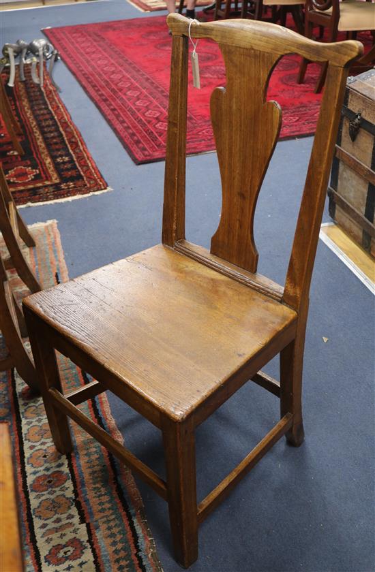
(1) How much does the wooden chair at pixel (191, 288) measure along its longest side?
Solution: It's about 3.5 feet long.
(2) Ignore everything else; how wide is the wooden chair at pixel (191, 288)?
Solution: 1.8 feet, roughly.
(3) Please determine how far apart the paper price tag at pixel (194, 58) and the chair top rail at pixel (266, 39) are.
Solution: Straight line: 0.7 feet.
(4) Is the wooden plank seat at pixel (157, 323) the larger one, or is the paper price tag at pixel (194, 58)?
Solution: The wooden plank seat is the larger one.
